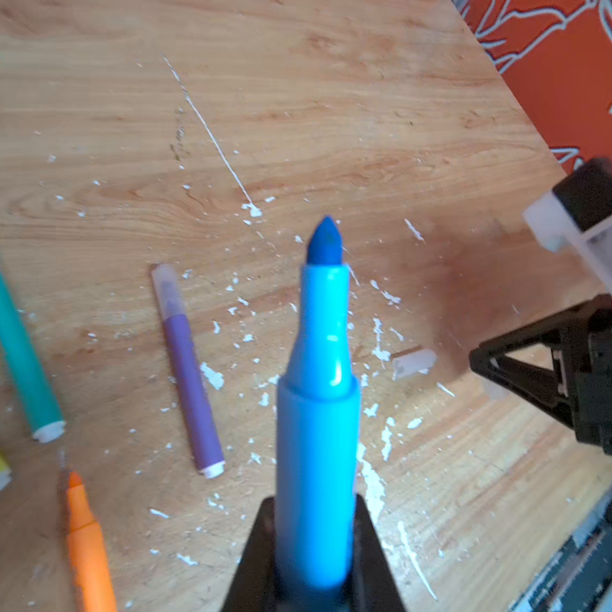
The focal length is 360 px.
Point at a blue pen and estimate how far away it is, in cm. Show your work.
Position in the image: (318, 390)
Opposite edges: (276, 429), (358, 431)
Size in pixels = sqrt((358 - 276)^2 + (431 - 429)^2) = 82 px
True size: about 1.4 cm
Depth = focal length * true size / size in pixels = 360 * 1.4 / 82 = 6.1 cm
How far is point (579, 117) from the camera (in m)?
0.612
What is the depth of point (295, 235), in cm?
32.1
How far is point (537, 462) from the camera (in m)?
0.329
